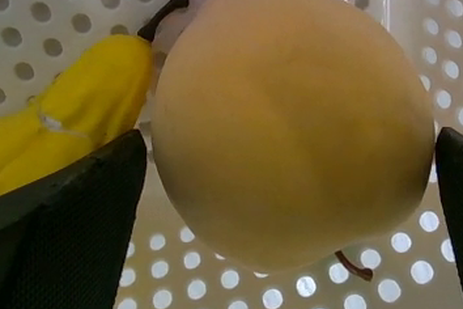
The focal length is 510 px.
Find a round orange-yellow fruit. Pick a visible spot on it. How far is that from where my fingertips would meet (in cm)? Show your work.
Where the fingertips would meet: at (288, 139), depth ≈ 14.9 cm
Round orange-yellow fruit: at (283, 115), depth ≈ 11.9 cm
Ahead = object depth − fingertip depth = 11.9 − 14.9 = -3.0 cm
Right of the fingertips ≈ -0.1 cm
Down from the fingertips ≈ -0.9 cm
Total distance = √(ahead² + right² + down²) = √((-3.0)² + (-0.1)² + (-0.9)²) = 3.1 cm
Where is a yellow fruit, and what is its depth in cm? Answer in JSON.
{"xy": [68, 115], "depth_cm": 13.9}
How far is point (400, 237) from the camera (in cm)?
17.0
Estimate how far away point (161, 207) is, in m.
0.20
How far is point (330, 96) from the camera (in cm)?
12.0
